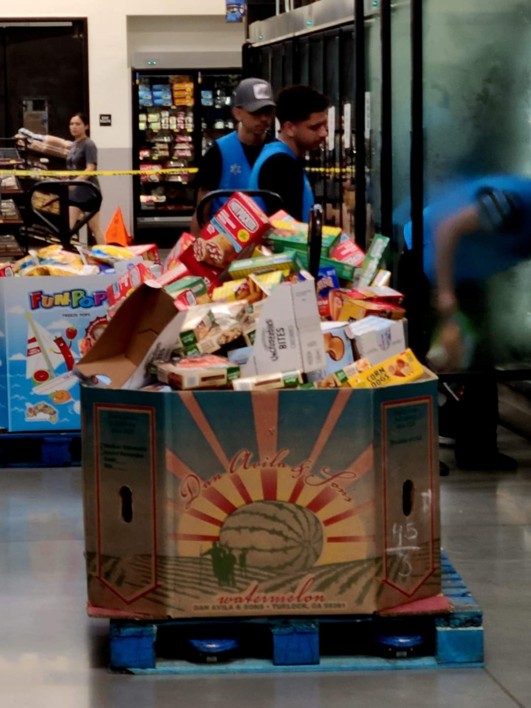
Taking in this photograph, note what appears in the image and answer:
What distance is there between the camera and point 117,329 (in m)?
6.82

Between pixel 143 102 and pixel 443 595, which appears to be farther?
pixel 143 102

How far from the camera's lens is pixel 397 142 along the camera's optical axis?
511 inches

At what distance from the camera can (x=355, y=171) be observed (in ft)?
46.1

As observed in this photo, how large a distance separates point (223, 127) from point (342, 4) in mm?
21909

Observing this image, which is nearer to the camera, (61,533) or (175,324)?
(175,324)

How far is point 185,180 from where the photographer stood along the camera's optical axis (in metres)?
38.5

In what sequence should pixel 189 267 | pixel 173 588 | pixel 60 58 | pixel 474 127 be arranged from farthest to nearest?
pixel 60 58 > pixel 474 127 > pixel 189 267 > pixel 173 588

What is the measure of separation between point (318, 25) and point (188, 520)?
12076 millimetres

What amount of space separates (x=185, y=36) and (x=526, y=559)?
30014 mm

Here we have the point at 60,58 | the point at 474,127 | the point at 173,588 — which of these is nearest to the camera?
the point at 173,588

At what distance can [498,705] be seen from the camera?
621cm

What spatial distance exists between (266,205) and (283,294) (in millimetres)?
4476

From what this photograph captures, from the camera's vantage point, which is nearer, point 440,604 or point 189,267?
point 440,604

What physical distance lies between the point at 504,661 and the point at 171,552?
3.33 feet

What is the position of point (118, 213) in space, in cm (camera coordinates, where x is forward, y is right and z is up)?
(1686, -102, 98)

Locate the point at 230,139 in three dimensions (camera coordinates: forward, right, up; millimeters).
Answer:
(12477, -177, 1100)

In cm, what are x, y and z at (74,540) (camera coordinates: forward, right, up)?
(924, -73, -71)

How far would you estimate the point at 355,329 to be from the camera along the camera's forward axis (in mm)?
7250

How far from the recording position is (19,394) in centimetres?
1188

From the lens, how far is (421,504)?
668cm

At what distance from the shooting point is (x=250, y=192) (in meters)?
9.19

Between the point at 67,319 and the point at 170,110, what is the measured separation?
26805 millimetres
